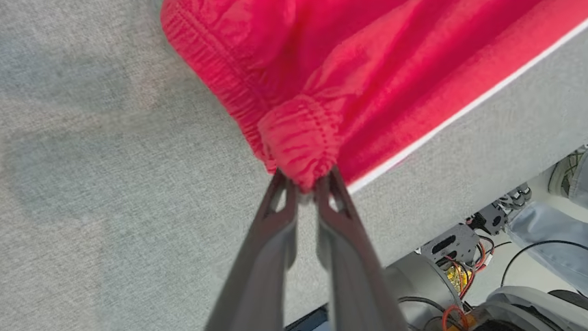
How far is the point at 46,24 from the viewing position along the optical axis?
128 mm

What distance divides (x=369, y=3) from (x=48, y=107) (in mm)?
154

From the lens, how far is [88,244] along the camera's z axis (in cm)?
17.4

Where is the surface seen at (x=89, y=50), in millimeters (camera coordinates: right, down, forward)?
(-86, -48, 137)

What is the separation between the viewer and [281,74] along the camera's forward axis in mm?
151

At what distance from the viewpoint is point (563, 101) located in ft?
0.939

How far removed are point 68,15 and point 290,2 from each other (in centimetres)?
9.2

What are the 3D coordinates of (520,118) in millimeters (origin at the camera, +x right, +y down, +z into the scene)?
(188, -39, 270)

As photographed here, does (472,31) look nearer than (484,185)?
Yes

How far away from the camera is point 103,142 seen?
155 millimetres

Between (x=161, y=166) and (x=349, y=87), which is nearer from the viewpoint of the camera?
(x=349, y=87)

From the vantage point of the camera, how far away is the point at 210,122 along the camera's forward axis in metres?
0.170

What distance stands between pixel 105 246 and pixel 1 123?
0.077m

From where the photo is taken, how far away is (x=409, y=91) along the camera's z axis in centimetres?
13.2

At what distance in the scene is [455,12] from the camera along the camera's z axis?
135 mm

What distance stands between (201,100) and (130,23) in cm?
4.4

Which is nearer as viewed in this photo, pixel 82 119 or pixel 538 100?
pixel 82 119
